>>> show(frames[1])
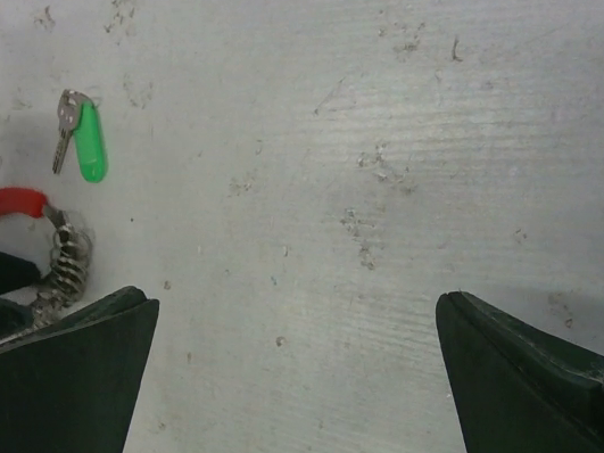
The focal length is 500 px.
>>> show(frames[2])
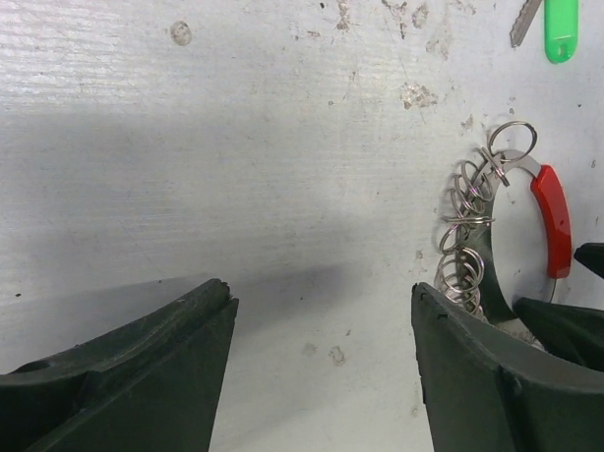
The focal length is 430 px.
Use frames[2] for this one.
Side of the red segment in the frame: right.
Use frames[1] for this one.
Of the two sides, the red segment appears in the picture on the left.
